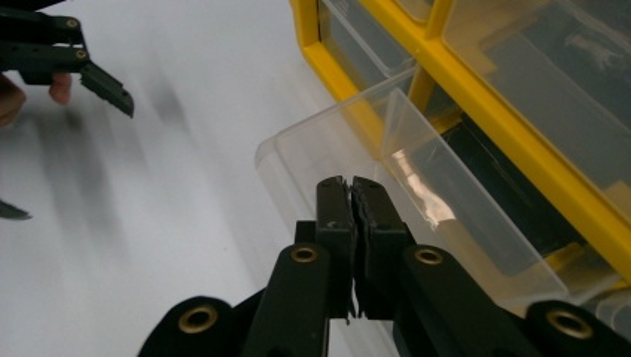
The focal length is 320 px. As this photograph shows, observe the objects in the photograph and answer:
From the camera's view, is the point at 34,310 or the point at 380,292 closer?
the point at 380,292

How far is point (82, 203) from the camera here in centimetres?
26.1

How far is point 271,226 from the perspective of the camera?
9.59 inches

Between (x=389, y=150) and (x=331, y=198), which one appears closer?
(x=331, y=198)

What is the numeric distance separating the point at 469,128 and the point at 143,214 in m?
0.257

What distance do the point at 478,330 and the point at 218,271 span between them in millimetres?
210

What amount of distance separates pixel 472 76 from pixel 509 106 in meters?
0.021

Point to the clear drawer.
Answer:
[454,223]

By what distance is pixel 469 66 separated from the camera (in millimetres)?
138

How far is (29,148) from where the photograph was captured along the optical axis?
0.938 ft

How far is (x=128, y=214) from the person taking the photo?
0.835 feet

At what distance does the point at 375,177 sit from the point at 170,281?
0.170m

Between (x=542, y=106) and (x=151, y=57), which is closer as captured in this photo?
(x=542, y=106)

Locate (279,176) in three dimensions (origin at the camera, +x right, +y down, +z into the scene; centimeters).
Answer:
(-1.6, -0.1, 14.6)

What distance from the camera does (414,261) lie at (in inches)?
2.64

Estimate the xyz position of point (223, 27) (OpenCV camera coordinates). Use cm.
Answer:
(-9.4, -15.6, 33.4)

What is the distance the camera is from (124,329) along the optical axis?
0.722 feet

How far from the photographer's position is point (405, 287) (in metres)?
0.066
